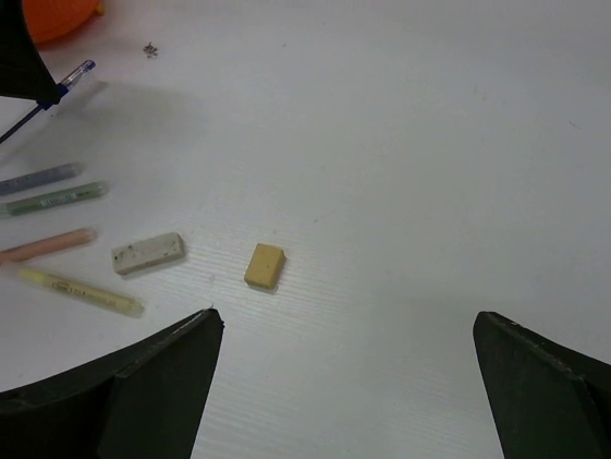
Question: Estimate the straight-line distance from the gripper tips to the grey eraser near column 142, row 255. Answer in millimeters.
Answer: 252mm.

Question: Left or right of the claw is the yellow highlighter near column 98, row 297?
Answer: Left.

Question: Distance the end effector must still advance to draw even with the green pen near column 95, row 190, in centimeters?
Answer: 20.4cm.

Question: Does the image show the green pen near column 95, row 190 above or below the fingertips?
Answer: Above.

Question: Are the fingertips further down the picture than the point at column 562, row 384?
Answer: No.

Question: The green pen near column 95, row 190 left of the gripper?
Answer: Yes.

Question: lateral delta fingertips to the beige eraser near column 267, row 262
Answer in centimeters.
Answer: 6.2cm to the left.

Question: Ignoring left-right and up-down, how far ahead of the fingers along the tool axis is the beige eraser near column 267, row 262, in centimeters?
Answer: 13.8cm.

